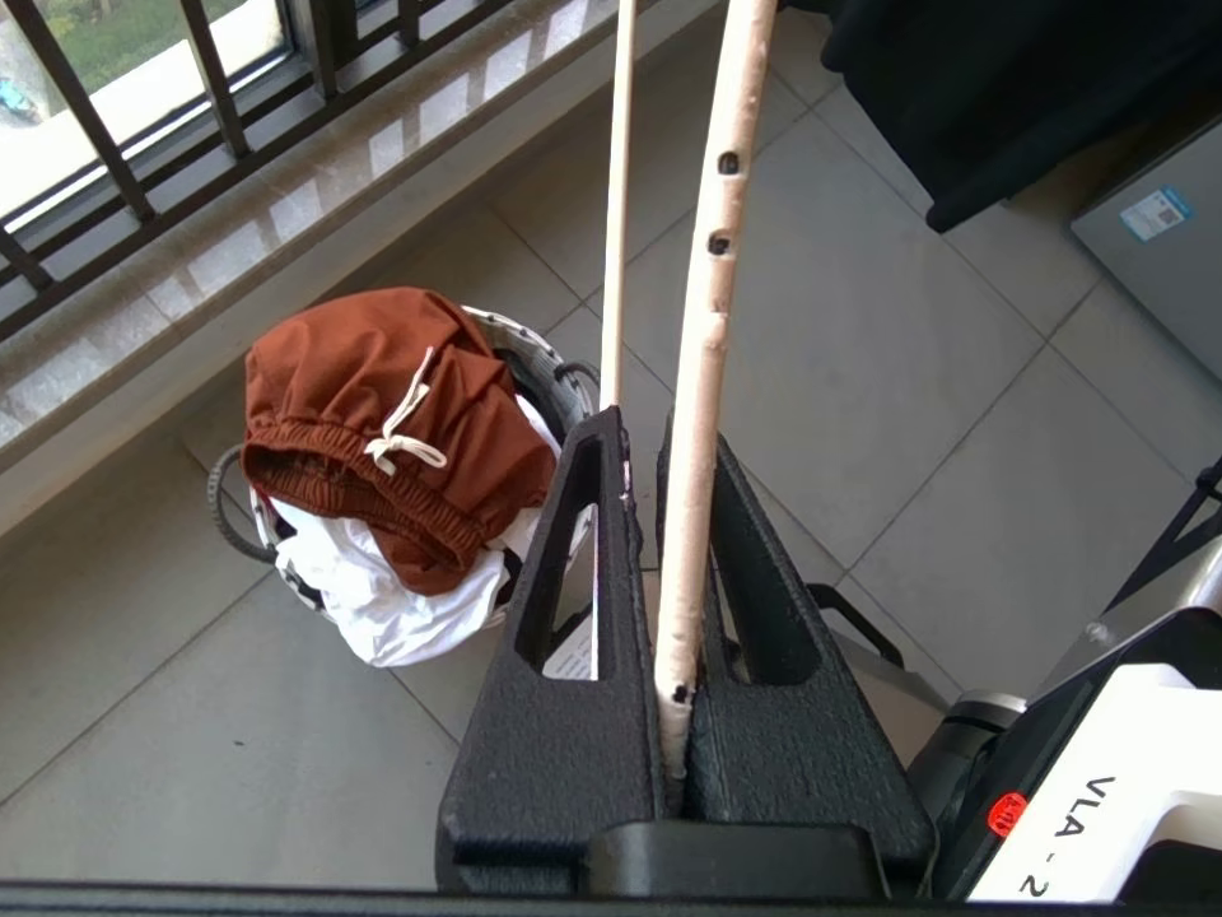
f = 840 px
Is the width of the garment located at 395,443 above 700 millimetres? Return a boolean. false
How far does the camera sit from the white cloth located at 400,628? 0.835 metres
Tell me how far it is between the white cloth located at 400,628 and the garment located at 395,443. 0.196 metres
